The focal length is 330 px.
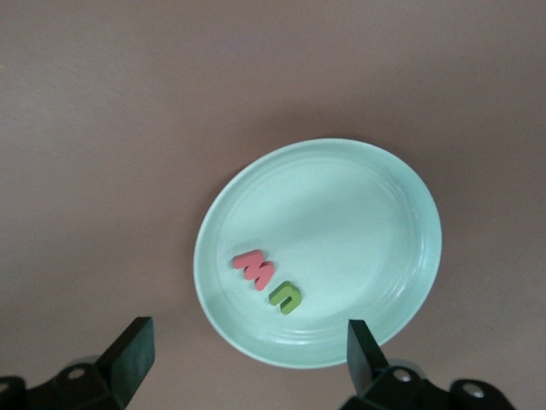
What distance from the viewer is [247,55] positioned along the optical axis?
229mm

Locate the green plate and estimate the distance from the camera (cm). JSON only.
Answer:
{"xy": [383, 213], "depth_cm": 26.9}

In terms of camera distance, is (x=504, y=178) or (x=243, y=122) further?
(x=504, y=178)

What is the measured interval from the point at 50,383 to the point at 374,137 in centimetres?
24.1

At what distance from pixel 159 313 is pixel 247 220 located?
11.4cm

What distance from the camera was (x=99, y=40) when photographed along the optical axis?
21.5cm

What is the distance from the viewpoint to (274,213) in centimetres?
25.9

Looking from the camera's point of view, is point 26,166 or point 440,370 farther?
point 440,370

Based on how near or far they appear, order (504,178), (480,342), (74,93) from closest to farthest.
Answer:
(74,93), (504,178), (480,342)

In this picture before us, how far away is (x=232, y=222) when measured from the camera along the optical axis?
0.837ft

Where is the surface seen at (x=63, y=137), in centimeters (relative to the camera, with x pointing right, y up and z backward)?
(-14.8, 4.9, -23.0)

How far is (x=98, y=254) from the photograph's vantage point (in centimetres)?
25.8

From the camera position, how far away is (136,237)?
0.26 metres

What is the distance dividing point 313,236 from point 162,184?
12.5 centimetres

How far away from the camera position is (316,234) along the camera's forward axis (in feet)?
0.88

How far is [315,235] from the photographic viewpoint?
0.27 metres

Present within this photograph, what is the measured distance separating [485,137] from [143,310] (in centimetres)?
31.9

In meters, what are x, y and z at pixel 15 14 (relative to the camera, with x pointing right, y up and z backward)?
(-0.162, 0.120, -0.205)
